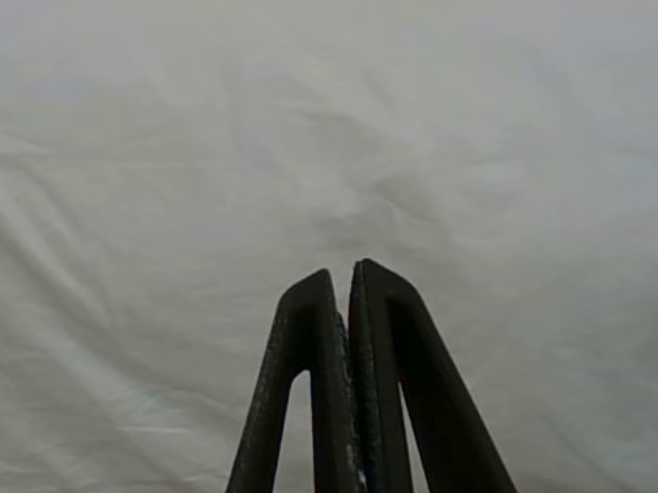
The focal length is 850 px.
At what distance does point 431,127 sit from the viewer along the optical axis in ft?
1.738

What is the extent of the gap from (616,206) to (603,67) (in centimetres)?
8.7

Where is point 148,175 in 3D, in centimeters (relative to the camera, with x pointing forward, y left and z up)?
(53.1, 11.2, 4.3)

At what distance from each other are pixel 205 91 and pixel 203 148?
0.116 feet

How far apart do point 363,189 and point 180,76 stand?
5.27 inches

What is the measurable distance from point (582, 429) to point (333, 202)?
0.216m

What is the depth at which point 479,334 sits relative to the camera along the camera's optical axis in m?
0.534

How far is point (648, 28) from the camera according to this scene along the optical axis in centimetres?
55.6

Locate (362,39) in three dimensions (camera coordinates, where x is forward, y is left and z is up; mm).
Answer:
(549, -19, 127)

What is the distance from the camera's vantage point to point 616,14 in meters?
0.563

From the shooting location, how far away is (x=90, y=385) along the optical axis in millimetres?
558

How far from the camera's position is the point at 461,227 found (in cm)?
52.4

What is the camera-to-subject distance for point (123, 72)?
53.9 centimetres

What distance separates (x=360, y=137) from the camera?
0.529 metres

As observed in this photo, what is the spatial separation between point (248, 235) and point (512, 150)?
0.166m

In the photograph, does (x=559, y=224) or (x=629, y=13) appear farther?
(x=629, y=13)

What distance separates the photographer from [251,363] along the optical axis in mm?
543

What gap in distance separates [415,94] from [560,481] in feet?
0.884

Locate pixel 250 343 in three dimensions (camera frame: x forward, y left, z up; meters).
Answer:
(0.540, 0.051, -0.062)

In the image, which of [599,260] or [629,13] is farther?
[629,13]
